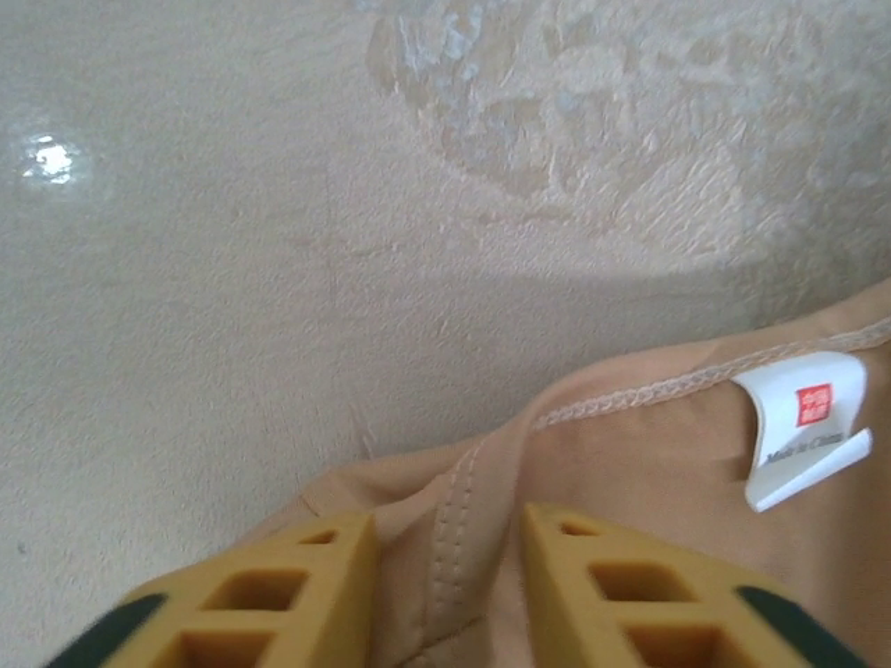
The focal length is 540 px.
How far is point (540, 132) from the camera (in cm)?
13.8
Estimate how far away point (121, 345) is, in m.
0.136
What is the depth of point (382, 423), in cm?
13.5
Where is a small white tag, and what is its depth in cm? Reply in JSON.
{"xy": [801, 432], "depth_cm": 10.5}
